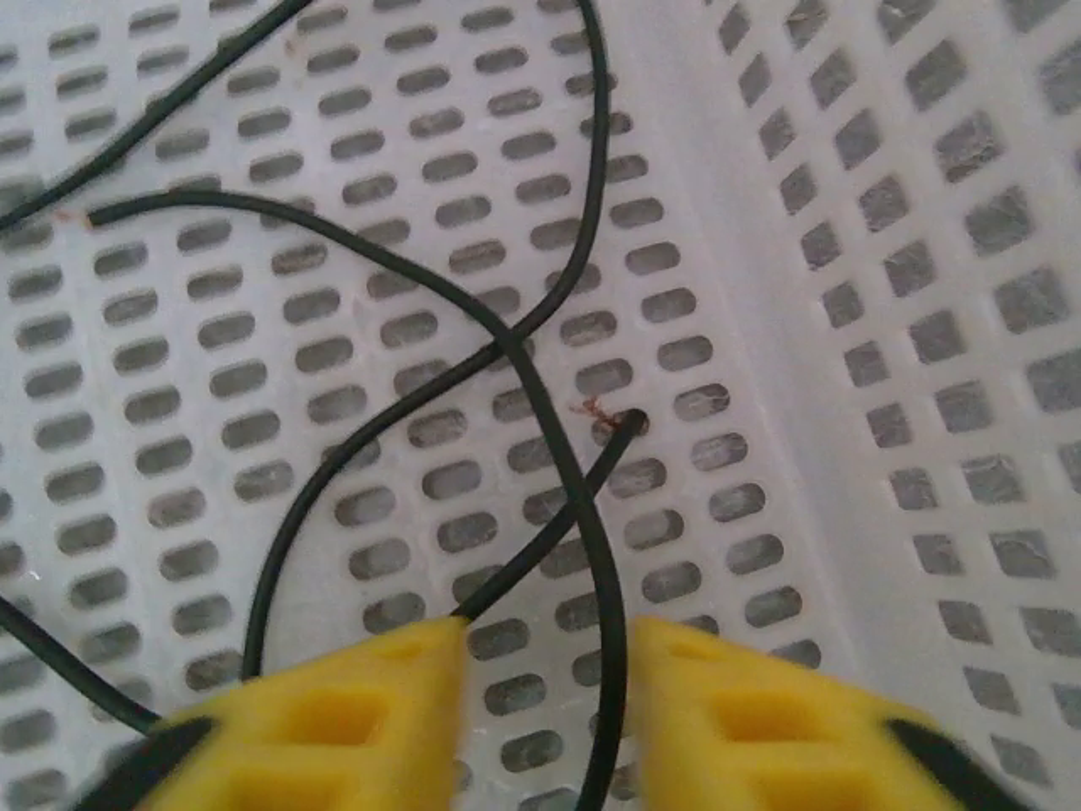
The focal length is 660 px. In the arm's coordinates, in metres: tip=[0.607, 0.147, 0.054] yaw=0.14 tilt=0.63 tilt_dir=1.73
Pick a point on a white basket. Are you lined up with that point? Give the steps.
White basket: at (831, 299)
Spot straight below the gripper: (551, 627)
Error right in the picture ≈ 0.046 m
Error up in the picture ≈ 0.053 m
Picture right, in the arm's axes = (cos(yaw), sin(yaw)) = (cos(0.14), sin(0.14)) = (0.990, 0.140)
Picture up, in the arm's axes = (-sin(yaw), cos(yaw)) = (-0.140, 0.990)
Move = error right * picture right + error up * picture up = 0.046 * (0.990, 0.140) + 0.053 * (-0.140, 0.990) = (0.038, 0.059) m
Goal = tip + move = (0.607, 0.147) + (0.038, 0.059) = (0.645, 0.206) m
Length of the move = sqrt(0.038^2 + 0.059^2) = 0.070 m
Lined up (within 0.02 m)? 0.070 >= 0.02, so no
